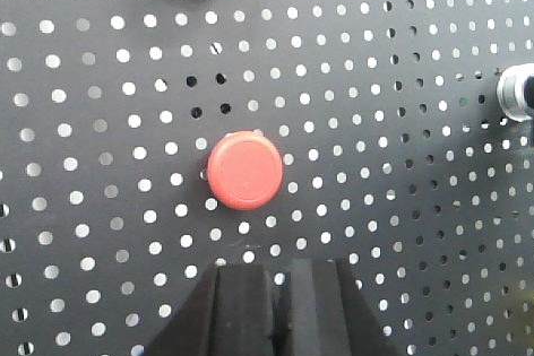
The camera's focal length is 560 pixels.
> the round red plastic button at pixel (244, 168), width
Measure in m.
0.039 m
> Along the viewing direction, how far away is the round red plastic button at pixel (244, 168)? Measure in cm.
27.3 cm
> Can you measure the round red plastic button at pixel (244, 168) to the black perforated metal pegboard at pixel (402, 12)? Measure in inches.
5.7 in
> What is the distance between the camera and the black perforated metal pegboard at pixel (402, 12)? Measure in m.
0.336 m
